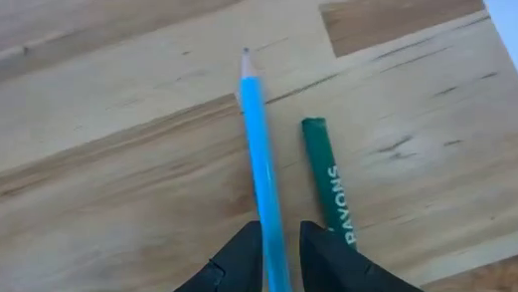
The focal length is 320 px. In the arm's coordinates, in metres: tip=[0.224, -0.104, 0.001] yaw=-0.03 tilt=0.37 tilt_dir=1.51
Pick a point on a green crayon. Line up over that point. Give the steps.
Green crayon: pixel (329, 189)
Going straight down, the gripper lands at: (281, 233)
Gap right in the image ≈ 0.019 m
Gap up in the image ≈ 0.017 m
Image right, in the arm's axes = (cos(yaw), sin(yaw)) = (cos(-0.03), sin(-0.03)) = (1.000, -0.030)
Image up, in the arm's axes = (-sin(yaw), cos(yaw)) = (0.030, 1.000)
Move = gap right × image right + gap up × image up = 0.019 × (1.000, -0.030) + 0.017 × (0.030, 1.000) = (0.020, 0.016) m
Target = tip + move = (0.224, -0.104) + (0.020, 0.016) = (0.244, -0.088) m
Distance to move = √(0.020² + 0.016²) = 0.026 m
Already lined up (within 0.02 m)? 0.026 ≥ 0.02, so no
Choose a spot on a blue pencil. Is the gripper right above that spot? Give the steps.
Blue pencil: pixel (262, 170)
Going straight down, the gripper lands at: (281, 233)
Gap right in the image ≈ -0.007 m
Gap up in the image ≈ 0.024 m
Image right, in the arm's axes = (cos(yaw), sin(yaw)) = (cos(-0.03), sin(-0.03)) = (1.000, -0.030)
Image up, in the arm's axes = (-sin(yaw), cos(yaw)) = (0.030, 1.000)
Move = gap right × image right + gap up × image up = -0.007 × (1.000, -0.030) + 0.024 × (0.030, 1.000) = (-0.006, 0.024) m
Target = tip + move = (0.224, -0.104) + (-0.006, 0.024) = (0.218, -0.080) m
Distance to move = √((-0.006)² + 0.024²) = 0.025 m
Lined up (within 0.02 m)? 0.025 ≥ 0.02, so no
